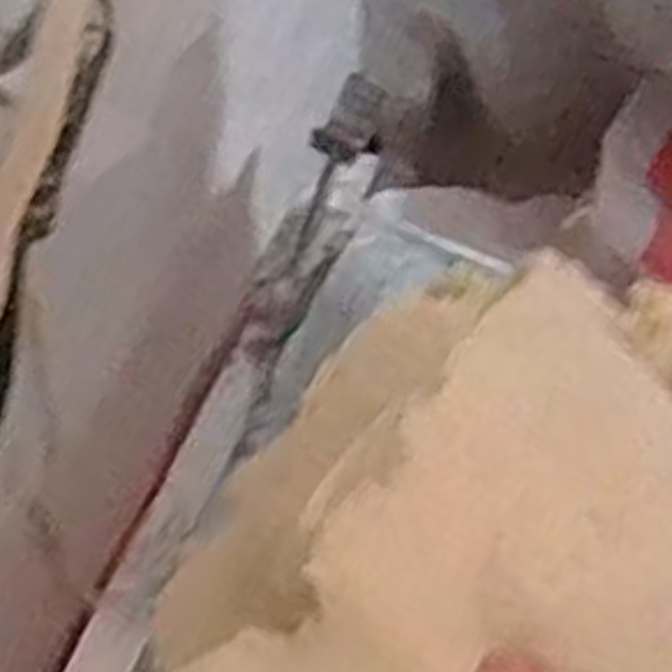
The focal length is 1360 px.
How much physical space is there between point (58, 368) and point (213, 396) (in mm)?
92

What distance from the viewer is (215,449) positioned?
0.781 meters

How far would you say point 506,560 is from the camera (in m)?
0.353

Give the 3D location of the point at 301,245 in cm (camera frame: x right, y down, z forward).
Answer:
(-2.0, -5.2, 79.1)

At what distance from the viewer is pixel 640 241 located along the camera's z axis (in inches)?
39.83

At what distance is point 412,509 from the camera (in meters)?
0.361

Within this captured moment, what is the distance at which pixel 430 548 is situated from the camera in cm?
35.9

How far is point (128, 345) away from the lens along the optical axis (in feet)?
2.694

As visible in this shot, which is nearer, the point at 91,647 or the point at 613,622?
the point at 613,622

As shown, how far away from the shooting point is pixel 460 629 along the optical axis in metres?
0.355

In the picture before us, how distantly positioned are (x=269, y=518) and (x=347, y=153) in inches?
11.01

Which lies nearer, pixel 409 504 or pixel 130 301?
pixel 409 504

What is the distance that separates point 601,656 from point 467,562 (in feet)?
0.125

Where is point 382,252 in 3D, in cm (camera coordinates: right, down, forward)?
(3.0, -5.4, 88.9)

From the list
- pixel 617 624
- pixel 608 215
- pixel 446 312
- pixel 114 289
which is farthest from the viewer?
pixel 608 215

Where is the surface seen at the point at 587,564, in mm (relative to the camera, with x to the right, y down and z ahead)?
(61, 55, 348)

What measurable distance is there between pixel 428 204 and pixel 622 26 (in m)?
0.284

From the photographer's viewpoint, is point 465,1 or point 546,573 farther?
point 465,1

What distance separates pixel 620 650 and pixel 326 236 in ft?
1.588

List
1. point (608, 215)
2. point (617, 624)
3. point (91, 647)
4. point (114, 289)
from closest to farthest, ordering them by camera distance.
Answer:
1. point (617, 624)
2. point (91, 647)
3. point (114, 289)
4. point (608, 215)

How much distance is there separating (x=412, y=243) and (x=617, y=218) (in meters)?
0.188

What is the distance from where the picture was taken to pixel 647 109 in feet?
3.675

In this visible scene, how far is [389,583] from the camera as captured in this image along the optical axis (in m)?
0.362
